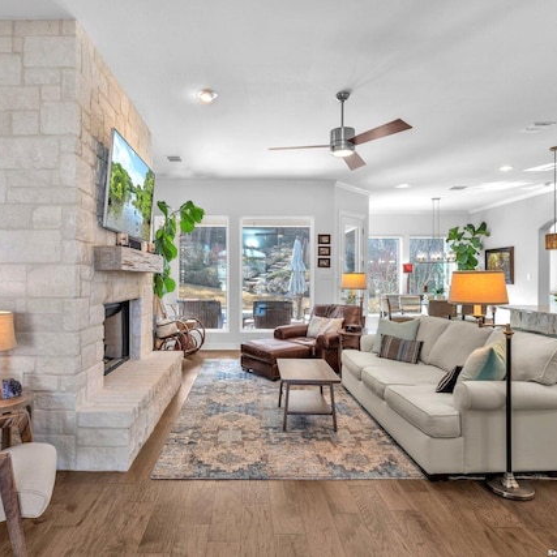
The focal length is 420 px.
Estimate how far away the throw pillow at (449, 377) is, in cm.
309.3
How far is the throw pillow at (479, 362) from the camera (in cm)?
282.6
